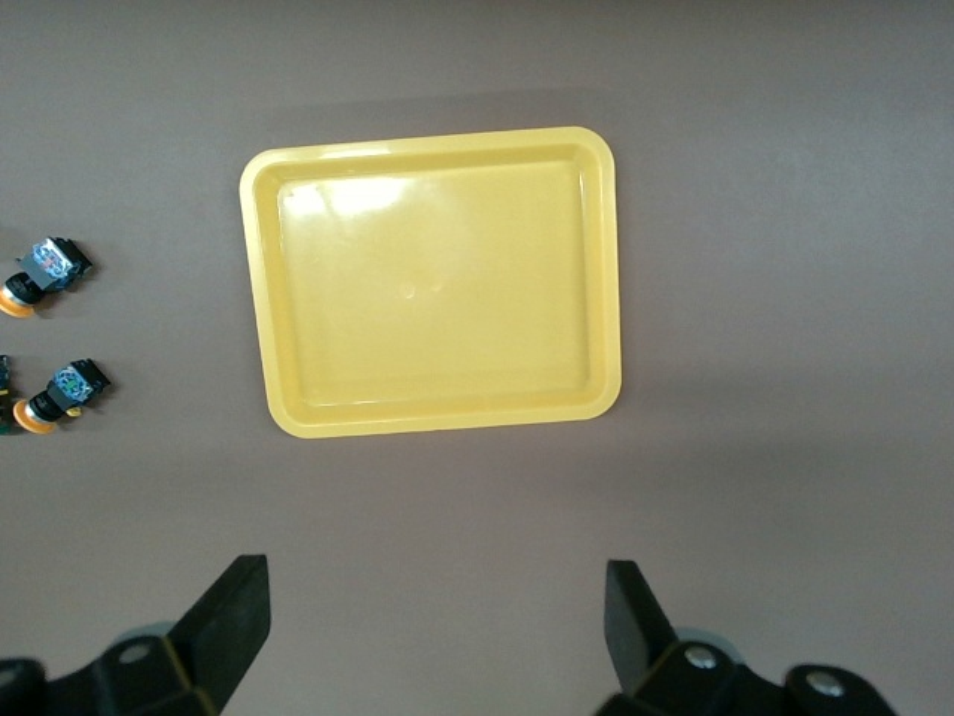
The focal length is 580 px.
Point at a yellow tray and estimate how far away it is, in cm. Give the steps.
Position in the image: (436, 290)
Opposite edges: (254, 296), (616, 269)
Apparent span = √((616 − 254)² + (296 − 269)²) = 363 px
Physical span ≈ 33.4 cm
Depth = focal length × physical span ÷ apparent span = 580 × 33.4 ÷ 363 = 53.4 cm
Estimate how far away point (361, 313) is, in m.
0.557
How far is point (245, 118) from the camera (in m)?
0.527
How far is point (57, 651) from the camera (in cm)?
62.0
